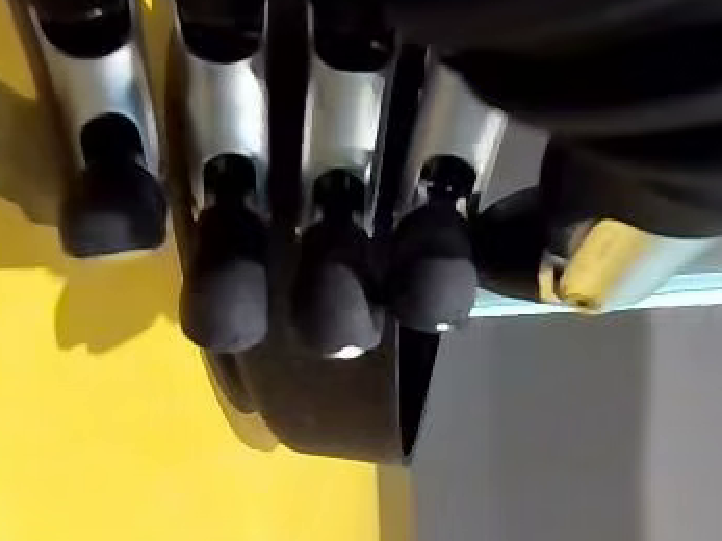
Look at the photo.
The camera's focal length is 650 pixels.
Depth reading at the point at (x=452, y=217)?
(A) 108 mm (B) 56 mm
A

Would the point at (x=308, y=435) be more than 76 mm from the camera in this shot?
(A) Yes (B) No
A

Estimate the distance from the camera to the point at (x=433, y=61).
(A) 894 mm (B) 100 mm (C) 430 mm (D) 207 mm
B

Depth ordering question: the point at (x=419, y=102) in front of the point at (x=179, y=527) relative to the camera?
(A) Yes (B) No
A

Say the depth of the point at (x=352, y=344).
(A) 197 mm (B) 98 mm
B

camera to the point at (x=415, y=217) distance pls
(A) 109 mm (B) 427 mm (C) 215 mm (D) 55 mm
A

